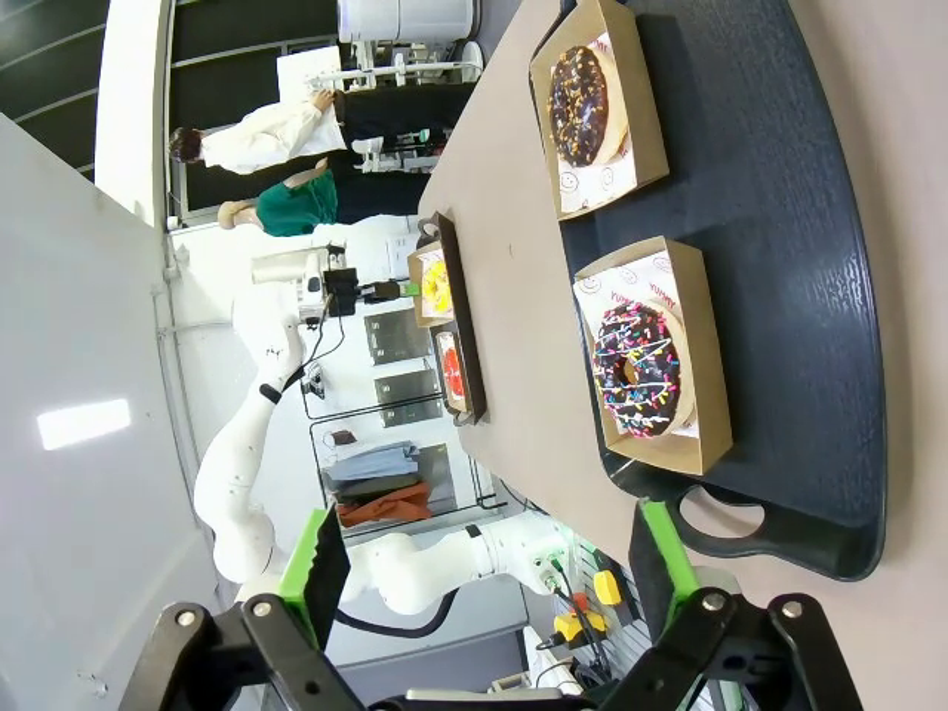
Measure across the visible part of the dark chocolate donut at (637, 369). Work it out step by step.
True size ~ 8.9 cm
Opposite edges: (637, 304), (637, 436)
Size in the image = 436 - 304 = 132 px
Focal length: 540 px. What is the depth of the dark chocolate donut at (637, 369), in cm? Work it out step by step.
Depth = focal length * true size / size in the image = 540 * 8.9 / 132 = 36.4 cm
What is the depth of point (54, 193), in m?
2.224
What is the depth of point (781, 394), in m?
0.265
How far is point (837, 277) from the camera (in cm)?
21.3
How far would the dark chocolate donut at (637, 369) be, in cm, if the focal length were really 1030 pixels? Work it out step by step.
Depth = focal length * true size / size in the image = 1030 * 8.9 / 132 = 69.4 cm
